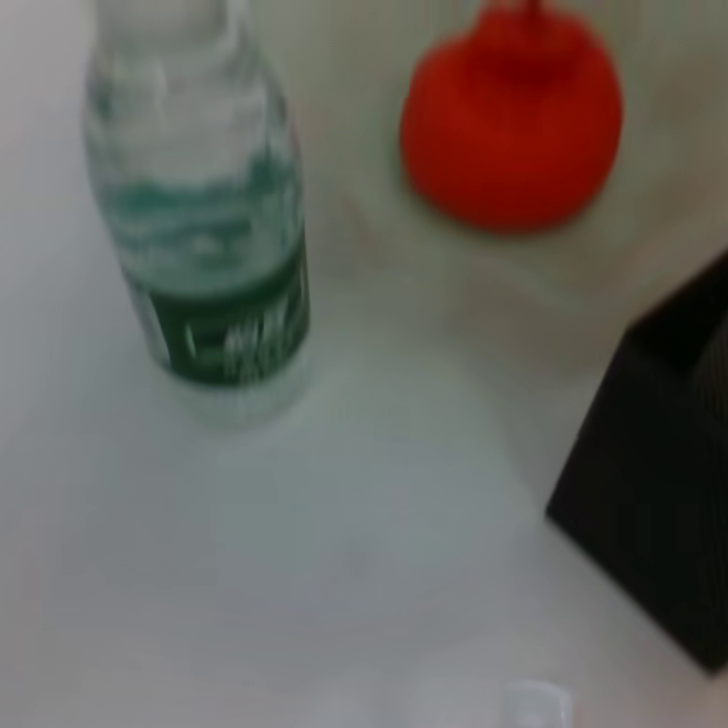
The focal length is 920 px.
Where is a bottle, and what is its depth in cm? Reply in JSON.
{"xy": [207, 260], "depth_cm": 25.9}
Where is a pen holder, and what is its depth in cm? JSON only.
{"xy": [707, 502], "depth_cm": 23.3}
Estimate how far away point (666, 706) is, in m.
0.28
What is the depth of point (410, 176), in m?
0.37
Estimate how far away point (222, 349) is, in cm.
29.1
